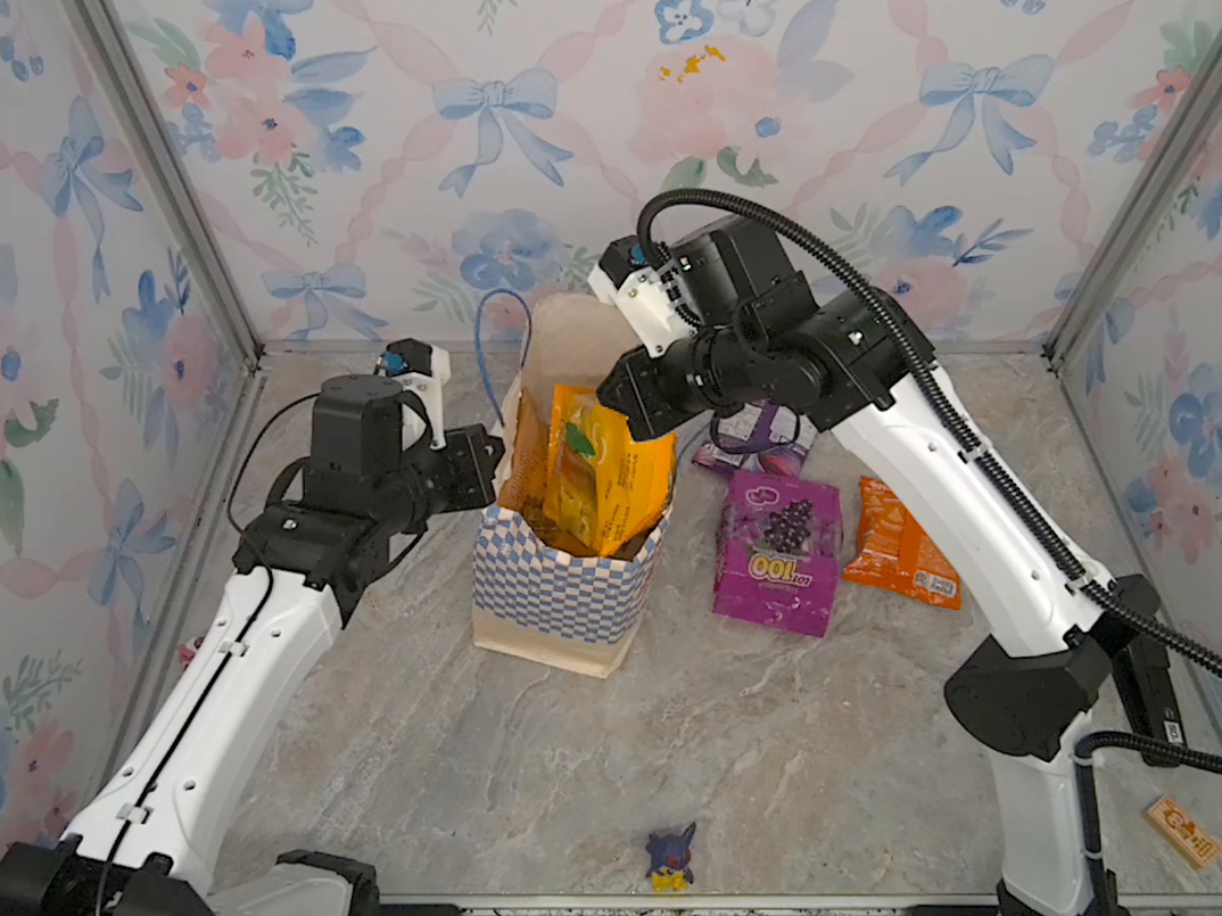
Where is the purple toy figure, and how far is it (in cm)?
(669, 856), 75.8 cm
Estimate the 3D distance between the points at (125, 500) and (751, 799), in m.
0.755
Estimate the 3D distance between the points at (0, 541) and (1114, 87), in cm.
123.8
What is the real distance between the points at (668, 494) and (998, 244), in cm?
68.6
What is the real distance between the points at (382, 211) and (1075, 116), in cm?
85.0
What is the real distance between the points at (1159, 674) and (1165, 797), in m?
0.119
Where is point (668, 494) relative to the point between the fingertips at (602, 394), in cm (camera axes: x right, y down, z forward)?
5.7, 8.7, 0.6
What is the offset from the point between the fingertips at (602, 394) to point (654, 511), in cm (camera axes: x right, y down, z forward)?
4.5, 10.1, 0.1
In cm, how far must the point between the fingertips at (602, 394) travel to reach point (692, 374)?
13.9
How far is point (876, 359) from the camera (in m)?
0.503
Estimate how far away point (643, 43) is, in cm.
93.5
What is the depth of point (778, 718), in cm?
89.3
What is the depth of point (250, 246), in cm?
112.9
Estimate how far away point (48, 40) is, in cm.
83.8
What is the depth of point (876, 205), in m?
1.099
